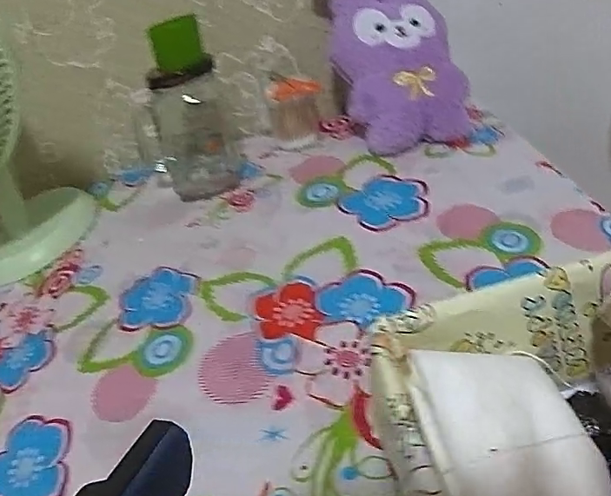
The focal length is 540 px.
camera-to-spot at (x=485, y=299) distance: 0.222 m
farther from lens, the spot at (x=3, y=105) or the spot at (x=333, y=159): the spot at (x=333, y=159)
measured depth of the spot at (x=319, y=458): 0.285 m
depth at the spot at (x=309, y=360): 0.347 m
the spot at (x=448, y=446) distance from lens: 0.180 m
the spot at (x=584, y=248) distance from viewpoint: 0.381 m
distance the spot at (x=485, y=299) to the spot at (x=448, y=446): 0.071 m
